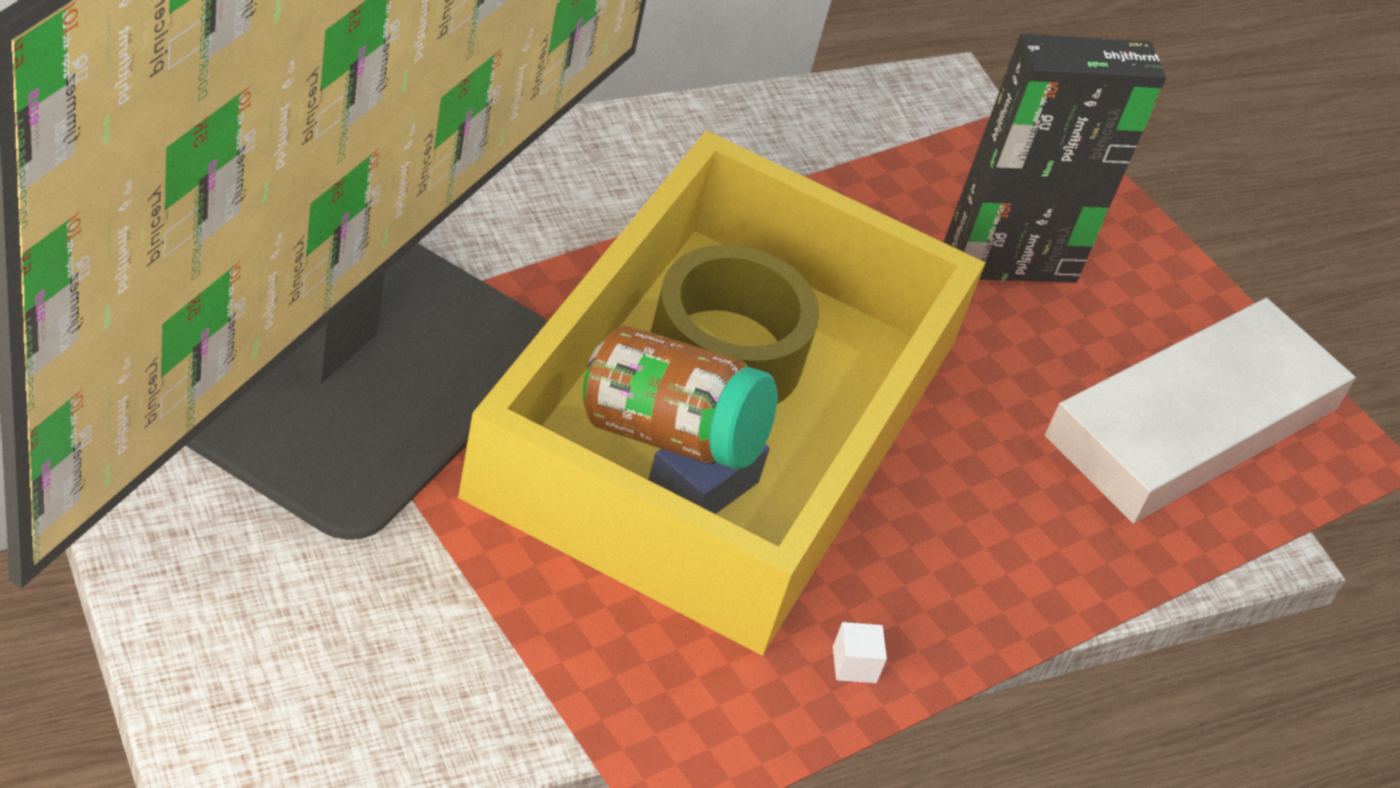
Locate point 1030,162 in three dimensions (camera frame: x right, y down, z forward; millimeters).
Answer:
(212, -148, 1458)

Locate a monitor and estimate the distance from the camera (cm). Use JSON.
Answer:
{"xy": [260, 242], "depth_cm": 116.1}

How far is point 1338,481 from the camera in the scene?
1.471 metres

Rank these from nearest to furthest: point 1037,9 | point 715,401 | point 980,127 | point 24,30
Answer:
1. point 24,30
2. point 715,401
3. point 980,127
4. point 1037,9

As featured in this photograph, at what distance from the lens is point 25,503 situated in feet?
3.565

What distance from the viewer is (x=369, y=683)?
1229 mm

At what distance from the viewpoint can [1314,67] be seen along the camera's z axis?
2891 mm

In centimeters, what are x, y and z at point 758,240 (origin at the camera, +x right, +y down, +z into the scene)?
(3.8, -10.1, 149.1)

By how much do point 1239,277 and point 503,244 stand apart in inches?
52.68

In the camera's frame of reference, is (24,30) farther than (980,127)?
No

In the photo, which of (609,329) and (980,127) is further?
(980,127)

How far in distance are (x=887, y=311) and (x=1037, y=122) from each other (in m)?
0.155

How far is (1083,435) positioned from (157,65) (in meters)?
0.663

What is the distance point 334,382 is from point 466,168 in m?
0.149

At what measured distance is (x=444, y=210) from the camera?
1353 mm

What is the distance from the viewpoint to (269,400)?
1.334 metres

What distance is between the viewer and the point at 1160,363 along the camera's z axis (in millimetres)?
1466

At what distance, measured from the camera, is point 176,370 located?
115.2cm
